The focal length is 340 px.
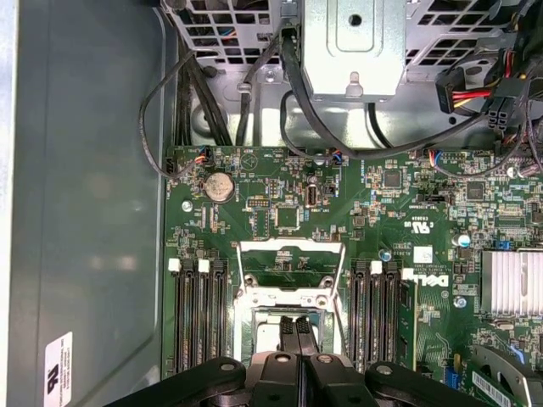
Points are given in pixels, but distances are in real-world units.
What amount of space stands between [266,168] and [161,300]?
124 millimetres

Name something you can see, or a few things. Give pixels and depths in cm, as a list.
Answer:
- drive cage [353, 42]: 16.2 cm
- green motherboard [280, 212]: 24.5 cm

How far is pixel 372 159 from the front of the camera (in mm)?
243

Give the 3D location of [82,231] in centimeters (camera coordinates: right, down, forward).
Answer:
(-8.5, 1.0, 15.2)

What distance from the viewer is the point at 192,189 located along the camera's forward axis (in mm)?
248

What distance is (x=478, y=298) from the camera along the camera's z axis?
0.24m

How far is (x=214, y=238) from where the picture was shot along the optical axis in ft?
0.81

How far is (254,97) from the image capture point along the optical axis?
0.855ft

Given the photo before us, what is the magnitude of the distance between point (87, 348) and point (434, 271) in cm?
22.1

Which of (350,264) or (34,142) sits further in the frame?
(350,264)

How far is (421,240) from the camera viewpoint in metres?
0.24

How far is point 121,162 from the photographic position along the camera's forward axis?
0.19 metres

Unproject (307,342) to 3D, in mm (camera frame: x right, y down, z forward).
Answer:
(15, 54, 136)

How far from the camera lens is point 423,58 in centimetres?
23.6

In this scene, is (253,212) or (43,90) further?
(253,212)

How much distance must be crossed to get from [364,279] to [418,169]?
8.9 centimetres

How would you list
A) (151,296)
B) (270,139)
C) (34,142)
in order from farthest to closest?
(270,139) → (151,296) → (34,142)

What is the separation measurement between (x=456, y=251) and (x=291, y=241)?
0.13 metres
